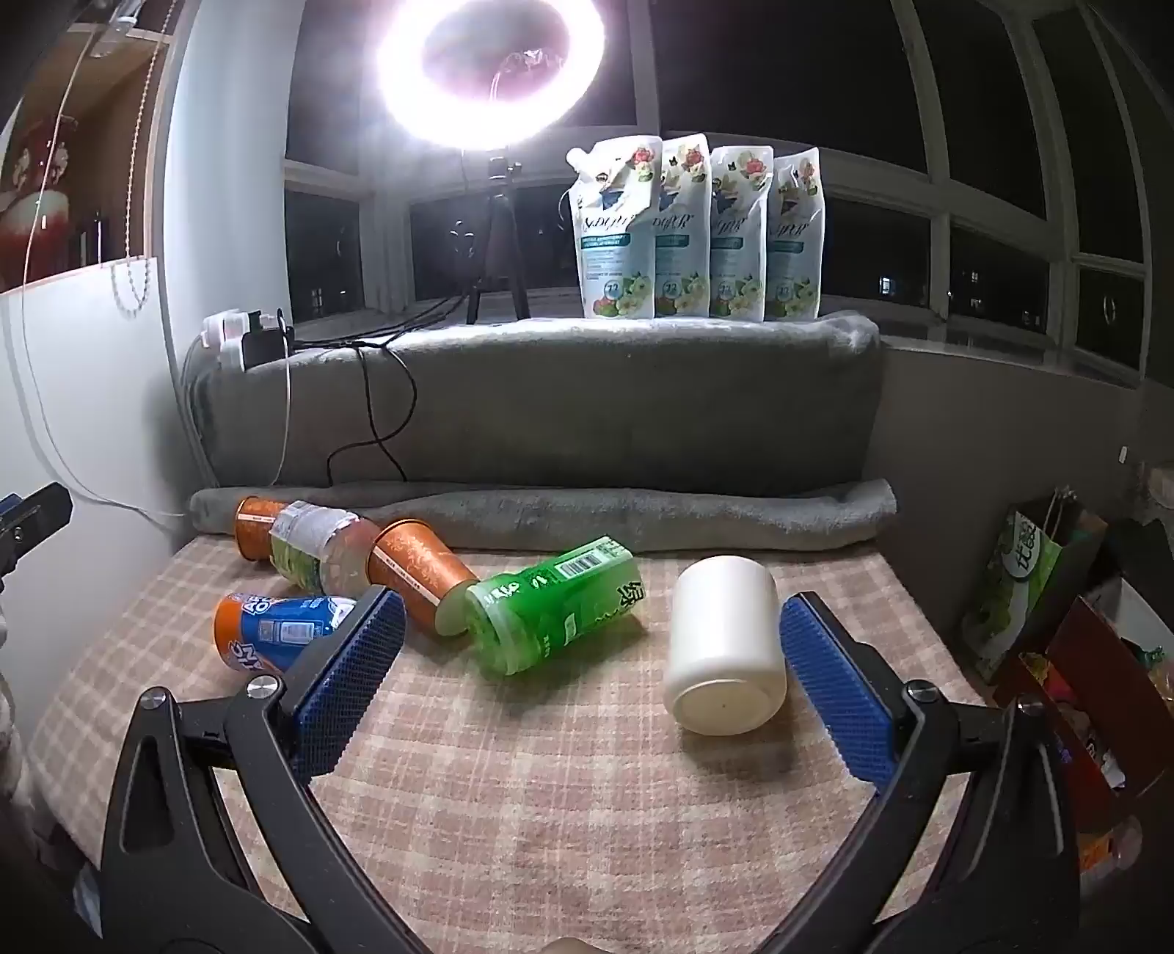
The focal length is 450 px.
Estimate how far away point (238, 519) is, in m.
0.359
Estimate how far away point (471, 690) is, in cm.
27.1
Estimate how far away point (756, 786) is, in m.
0.189
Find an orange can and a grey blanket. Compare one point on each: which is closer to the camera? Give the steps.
Orange can: at (254, 514), depth ≈ 36.9 cm
Grey blanket: at (470, 518), depth ≈ 41.6 cm
Comparison: 36.9 < 41.6
Closer to the camera: orange can
